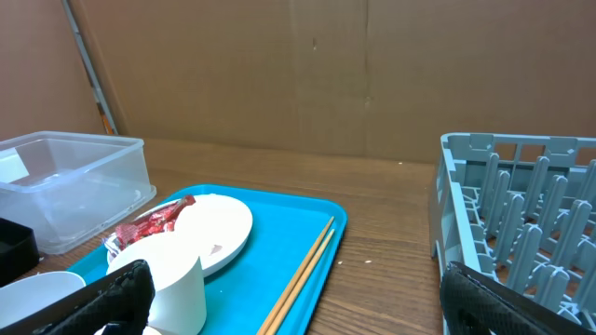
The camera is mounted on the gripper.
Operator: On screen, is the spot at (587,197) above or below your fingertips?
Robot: In the 2D image, the spot at (587,197) is above the fingertips.
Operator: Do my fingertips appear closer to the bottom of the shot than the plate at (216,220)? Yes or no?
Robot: Yes.
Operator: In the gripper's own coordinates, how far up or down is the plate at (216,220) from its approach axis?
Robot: The gripper's vertical error to the plate at (216,220), expressed in its own frame, is 7.4 in down.
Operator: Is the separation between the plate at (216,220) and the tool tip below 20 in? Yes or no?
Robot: Yes.
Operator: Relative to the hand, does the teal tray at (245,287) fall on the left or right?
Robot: The teal tray at (245,287)? left.
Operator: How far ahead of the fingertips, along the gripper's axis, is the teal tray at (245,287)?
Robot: I'd say 7.0 in.
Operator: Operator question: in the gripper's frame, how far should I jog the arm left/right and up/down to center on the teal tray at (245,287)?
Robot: Move the gripper 2.2 in to the left and 7.5 in down.
